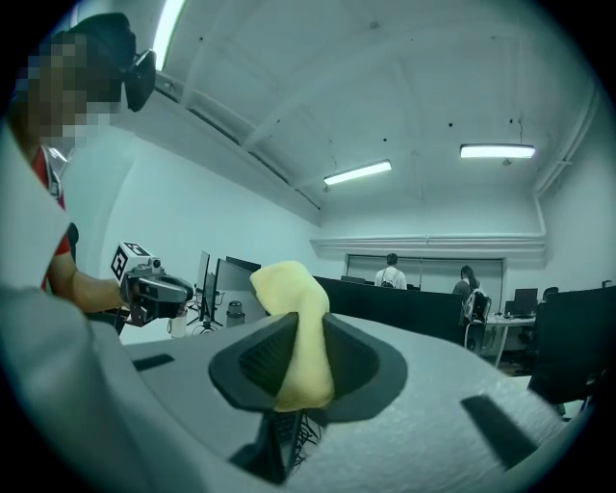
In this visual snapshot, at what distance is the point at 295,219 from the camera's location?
3.67m

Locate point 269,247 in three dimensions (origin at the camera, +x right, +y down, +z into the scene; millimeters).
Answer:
(-829, 106, 2991)

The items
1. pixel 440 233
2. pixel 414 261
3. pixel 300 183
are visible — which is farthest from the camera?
pixel 300 183

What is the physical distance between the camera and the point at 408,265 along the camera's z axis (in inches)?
111.75

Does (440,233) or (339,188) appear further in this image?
(339,188)

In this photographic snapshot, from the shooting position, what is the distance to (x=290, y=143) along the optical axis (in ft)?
8.38

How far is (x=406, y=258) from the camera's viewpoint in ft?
9.50

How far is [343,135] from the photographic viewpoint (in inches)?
84.27

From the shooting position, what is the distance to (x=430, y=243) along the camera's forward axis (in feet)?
7.23

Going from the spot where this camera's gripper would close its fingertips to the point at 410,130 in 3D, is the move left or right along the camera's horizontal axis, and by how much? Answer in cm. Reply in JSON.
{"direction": "right", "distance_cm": 157.7}

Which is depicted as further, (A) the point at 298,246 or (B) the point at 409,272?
(A) the point at 298,246

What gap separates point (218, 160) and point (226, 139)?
1.753 ft

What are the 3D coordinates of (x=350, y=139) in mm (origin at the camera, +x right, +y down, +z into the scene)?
(725, -1817, 2176)

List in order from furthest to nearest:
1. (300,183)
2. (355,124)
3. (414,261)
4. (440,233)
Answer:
(300,183) → (414,261) → (440,233) → (355,124)

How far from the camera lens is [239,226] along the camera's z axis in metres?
2.51

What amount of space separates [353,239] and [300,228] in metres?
1.39

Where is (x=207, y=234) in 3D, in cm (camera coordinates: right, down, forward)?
(-165.5, -13.7, 207.7)

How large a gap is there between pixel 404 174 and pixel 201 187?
3.79 meters

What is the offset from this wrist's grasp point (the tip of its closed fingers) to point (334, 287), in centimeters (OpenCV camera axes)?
(11.3, 13.5, 48.6)

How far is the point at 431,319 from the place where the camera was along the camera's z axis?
336mm

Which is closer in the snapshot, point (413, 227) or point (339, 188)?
point (413, 227)

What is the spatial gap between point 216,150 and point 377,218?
375.8 cm

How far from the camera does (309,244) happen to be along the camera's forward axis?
396.4 centimetres

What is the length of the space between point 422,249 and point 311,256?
105.76 inches

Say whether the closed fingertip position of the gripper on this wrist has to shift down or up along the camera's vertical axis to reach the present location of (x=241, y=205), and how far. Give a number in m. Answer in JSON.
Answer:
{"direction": "up", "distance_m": 0.762}

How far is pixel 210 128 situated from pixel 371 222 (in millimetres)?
4051

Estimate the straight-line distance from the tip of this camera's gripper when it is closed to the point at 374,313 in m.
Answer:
0.47
